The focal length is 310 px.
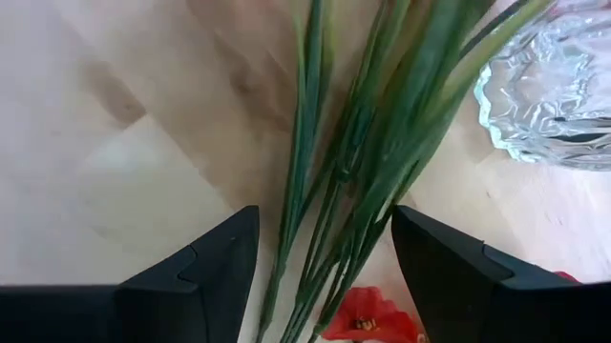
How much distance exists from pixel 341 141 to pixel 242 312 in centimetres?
6.6

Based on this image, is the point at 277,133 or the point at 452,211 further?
the point at 452,211

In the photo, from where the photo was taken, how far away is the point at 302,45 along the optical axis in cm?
11.3

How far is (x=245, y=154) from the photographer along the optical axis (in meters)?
0.11

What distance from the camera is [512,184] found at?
141 mm

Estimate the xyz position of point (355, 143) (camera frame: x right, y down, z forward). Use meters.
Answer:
(0.019, -0.009, 0.115)

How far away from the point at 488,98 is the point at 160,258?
14.1 cm

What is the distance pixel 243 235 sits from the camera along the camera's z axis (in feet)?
0.27

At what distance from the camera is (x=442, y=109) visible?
0.11 metres

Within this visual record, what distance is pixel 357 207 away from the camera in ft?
0.39

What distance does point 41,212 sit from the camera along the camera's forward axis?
0.10 metres

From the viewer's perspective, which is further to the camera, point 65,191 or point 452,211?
point 452,211

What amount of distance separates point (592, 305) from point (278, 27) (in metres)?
0.11

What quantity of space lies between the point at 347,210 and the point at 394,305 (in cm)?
5.0

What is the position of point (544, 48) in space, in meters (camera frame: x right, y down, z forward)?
(0.087, -0.044, 0.111)

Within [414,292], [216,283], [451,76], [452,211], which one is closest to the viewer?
[216,283]

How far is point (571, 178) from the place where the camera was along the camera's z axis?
0.15 m

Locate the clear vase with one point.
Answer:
(563, 86)
